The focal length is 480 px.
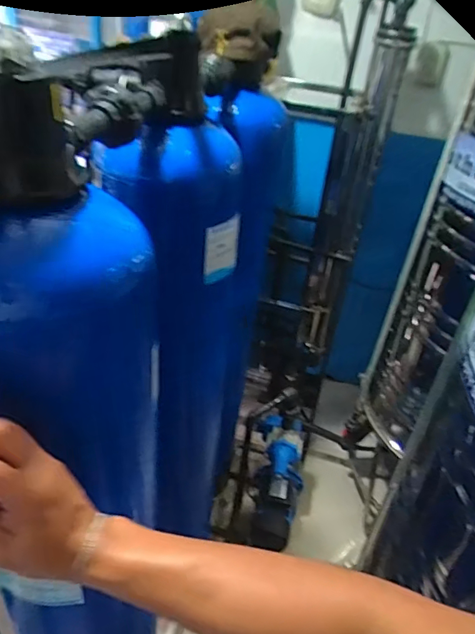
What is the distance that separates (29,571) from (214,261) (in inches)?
20.84

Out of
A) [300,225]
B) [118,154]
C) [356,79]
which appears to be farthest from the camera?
[300,225]

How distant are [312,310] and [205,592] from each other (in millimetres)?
1416

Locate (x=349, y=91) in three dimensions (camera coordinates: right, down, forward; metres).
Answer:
(0.331, -0.669, 1.434)

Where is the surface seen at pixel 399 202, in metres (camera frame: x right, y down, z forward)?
(0.477, -0.336, 1.425)

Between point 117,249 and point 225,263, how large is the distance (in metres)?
0.370

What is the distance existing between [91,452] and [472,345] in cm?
52.1

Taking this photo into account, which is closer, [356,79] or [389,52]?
[389,52]

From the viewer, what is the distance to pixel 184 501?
3.904 feet

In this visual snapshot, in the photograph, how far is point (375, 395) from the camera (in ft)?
5.405

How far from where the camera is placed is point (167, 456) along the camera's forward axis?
1.113m

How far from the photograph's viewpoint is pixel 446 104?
1588mm

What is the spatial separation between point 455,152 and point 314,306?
0.710 metres

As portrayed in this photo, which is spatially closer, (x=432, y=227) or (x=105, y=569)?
(x=105, y=569)

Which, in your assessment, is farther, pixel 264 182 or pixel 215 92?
pixel 264 182

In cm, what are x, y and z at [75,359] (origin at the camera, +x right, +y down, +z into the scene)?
(-16.6, 4.3, 49.3)

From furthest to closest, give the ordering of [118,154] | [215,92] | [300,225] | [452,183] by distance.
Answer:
[300,225], [452,183], [215,92], [118,154]

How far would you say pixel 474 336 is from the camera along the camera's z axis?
0.662 meters

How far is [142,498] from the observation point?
0.692m

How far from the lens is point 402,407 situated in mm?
1594

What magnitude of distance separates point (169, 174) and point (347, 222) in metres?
0.941

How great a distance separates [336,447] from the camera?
1.877 m

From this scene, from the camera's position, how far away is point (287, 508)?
149.8 cm
